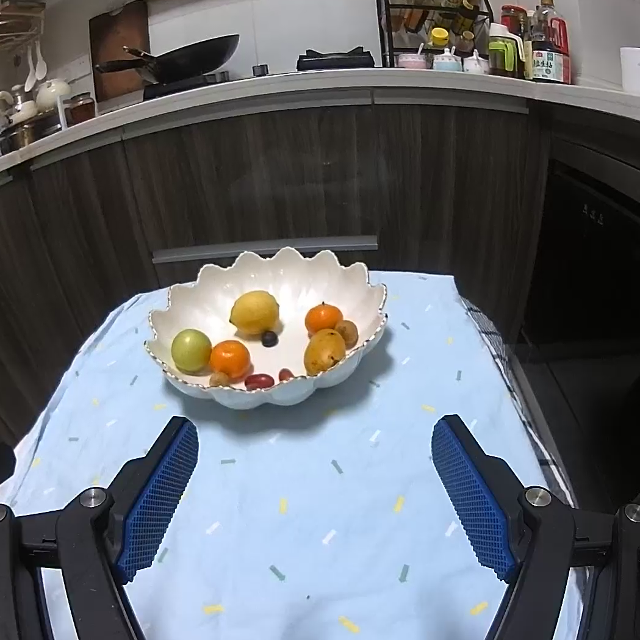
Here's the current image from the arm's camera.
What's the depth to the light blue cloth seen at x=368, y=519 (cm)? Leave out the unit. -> 26.9
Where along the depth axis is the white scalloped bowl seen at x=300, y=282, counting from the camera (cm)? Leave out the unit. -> 53.0
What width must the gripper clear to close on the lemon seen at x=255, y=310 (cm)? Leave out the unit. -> 6.0
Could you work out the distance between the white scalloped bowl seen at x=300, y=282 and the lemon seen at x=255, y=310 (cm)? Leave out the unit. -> 10.2
